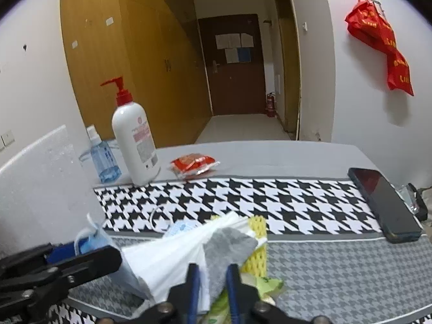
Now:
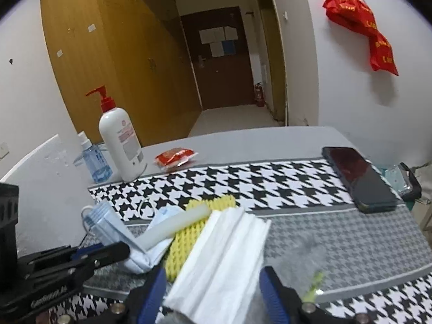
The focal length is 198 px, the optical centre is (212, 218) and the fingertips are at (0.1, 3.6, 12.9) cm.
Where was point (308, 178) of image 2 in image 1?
[337, 201]
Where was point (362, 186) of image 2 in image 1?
[389, 213]
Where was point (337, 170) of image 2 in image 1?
[365, 194]
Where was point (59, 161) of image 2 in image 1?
[65, 156]
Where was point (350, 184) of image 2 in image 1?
[379, 211]
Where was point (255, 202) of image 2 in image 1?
[285, 224]
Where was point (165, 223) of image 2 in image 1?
[182, 239]
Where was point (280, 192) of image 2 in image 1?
[310, 215]
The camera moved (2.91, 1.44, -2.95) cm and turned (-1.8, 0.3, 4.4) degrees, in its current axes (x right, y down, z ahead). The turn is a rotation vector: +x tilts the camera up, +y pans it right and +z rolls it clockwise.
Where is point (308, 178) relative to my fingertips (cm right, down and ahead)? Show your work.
In image 1: (337, 201)
Lens distortion: too large to triangulate
Estimated depth ≈ 26.8 cm
Right of the camera ≈ 14.5 cm
Down from the camera ≈ -6.1 cm
Offset = (right, down, depth) - fingertips = (14.5, -6.1, 26.8) - (0.1, 3.6, 12.9) = (14.4, -9.7, 13.9) cm
Between the fingers? no
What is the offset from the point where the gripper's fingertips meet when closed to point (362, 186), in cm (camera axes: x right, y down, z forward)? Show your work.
In image 1: (389, 213)
Lens distortion: too large to triangulate
Estimated depth ≈ 21.7 cm
Right of the camera ≈ 21.2 cm
Down from the camera ≈ -4.5 cm
Offset = (right, down, depth) - fingertips = (21.2, -4.5, 21.7) - (0.1, 3.6, 12.9) = (21.1, -8.1, 8.8) cm
Between the fingers? no
